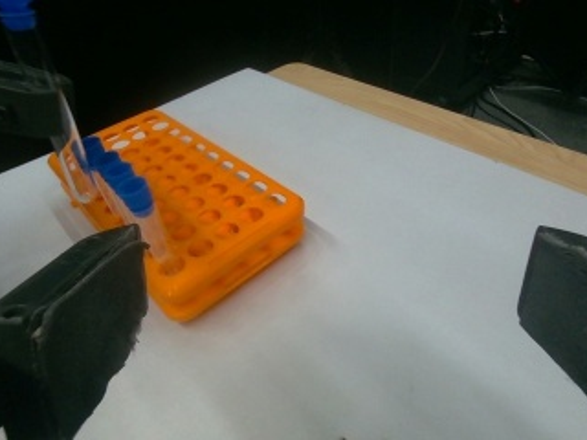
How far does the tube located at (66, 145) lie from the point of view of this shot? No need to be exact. 8 in
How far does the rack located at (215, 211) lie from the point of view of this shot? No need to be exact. 12 in
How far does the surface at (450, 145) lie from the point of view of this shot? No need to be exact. 16 in
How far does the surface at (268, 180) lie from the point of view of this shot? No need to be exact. 13 in
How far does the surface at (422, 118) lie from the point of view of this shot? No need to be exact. 20 in
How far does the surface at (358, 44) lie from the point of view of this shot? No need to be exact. 59 in
